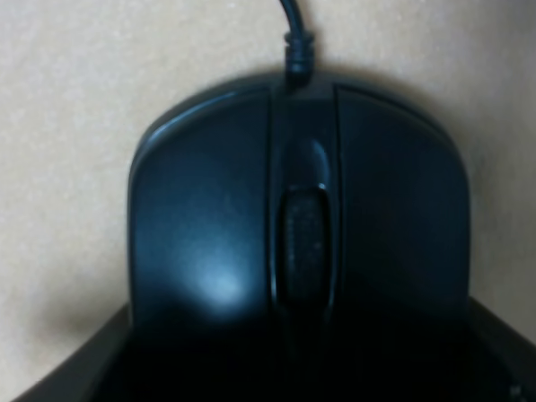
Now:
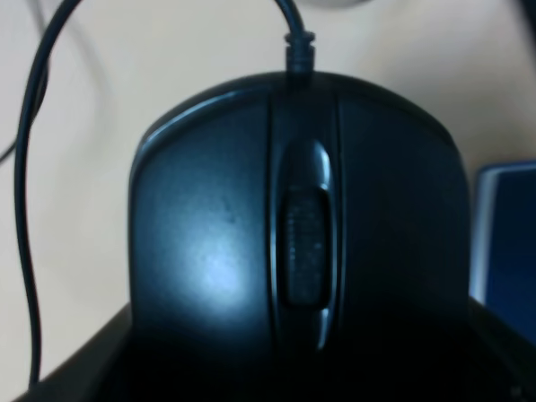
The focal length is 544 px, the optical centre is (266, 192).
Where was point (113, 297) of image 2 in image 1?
[20, 195]
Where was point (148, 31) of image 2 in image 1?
out of view
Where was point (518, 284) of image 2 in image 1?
out of view
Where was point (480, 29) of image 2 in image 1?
out of view
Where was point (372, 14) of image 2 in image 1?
out of view
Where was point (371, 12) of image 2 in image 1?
out of view
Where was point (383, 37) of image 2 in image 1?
out of view
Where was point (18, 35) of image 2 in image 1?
out of view
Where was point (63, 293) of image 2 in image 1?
out of view
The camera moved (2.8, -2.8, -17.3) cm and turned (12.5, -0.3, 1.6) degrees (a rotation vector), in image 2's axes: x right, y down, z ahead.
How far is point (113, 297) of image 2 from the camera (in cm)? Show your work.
Same point in image 1: (20, 195)
Lens distortion: small
Without the rotation = (20, 195) rotated by (-12.5, 0.3, -1.6) degrees = (19, 323)
Shift in x = 19 - 113 = -94 px
Pixels from centre = 19 - 266 = -247 px
Depth = (focal length × move right - pixels from centre × move ahead) / shift = (544 × 2.8 - (-247) × (-17.3)) / (-94) = (1523.2 - 4273.1) / (-94) = -2749.9 / (-94) = 29.3 cm
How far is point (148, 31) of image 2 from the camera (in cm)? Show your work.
Same point in image 1: out of view, so can't triangulate
Depth by eye ≈ 25.6 cm
